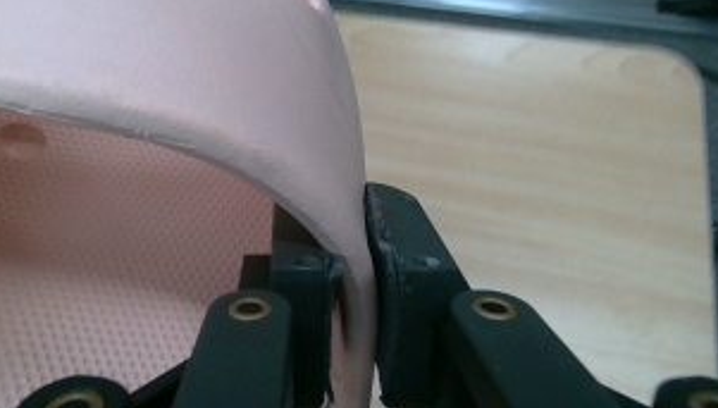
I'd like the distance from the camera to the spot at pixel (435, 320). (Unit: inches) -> 3.2 in
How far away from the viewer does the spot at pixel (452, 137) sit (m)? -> 0.295 m
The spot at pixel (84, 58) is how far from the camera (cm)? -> 6.9 cm
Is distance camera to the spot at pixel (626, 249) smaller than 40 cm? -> yes
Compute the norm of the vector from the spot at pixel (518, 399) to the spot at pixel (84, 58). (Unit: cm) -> 7.0 cm
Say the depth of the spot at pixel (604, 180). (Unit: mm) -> 284 mm
